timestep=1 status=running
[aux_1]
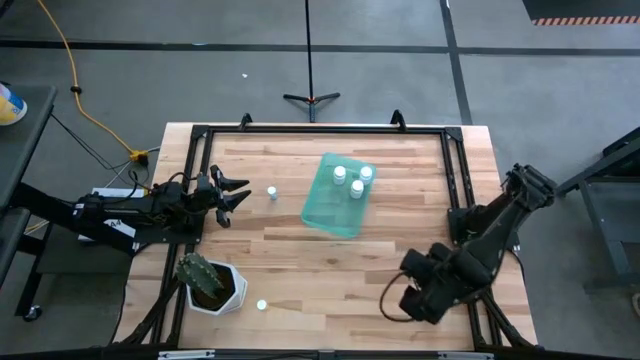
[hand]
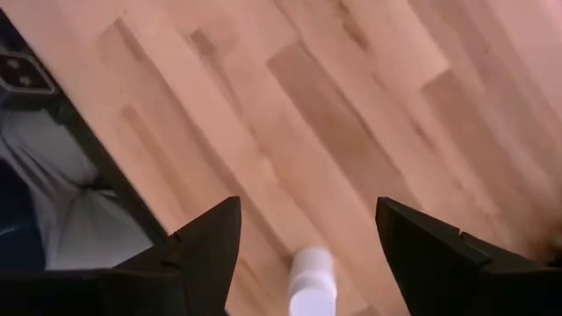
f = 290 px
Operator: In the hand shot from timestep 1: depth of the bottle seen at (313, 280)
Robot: Roughly 0.227m
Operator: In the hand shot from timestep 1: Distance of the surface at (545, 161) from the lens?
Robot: Roughly 0.250m
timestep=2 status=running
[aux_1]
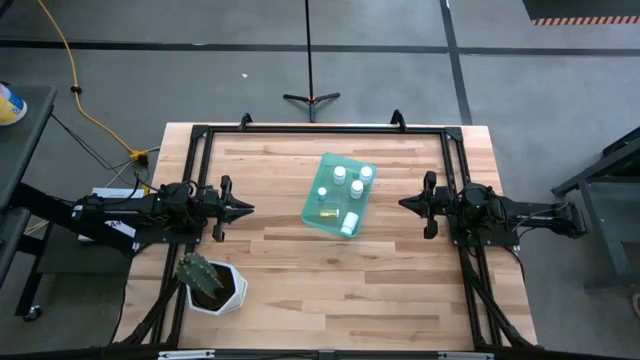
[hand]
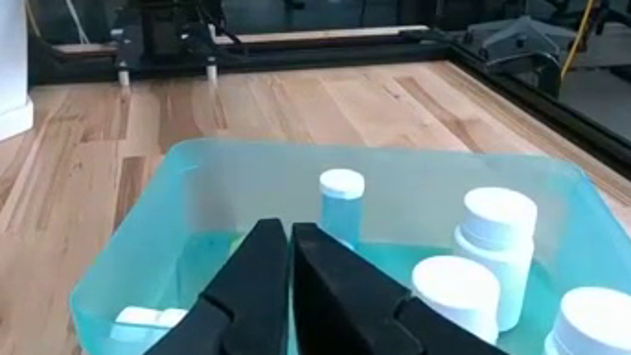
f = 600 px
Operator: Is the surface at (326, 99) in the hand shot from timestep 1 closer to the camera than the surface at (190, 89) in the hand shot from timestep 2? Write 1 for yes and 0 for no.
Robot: 1
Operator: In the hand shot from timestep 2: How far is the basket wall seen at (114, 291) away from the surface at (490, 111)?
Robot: Roughly 0.460m
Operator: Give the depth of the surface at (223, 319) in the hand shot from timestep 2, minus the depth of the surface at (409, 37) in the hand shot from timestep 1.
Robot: -0.179m
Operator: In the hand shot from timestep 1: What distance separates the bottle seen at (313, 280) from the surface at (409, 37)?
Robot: Roughly 0.221m
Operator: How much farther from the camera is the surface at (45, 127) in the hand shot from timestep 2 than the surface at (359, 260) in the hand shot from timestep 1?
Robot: 0.286m
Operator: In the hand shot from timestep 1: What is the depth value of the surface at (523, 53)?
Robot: Roughly 0.242m
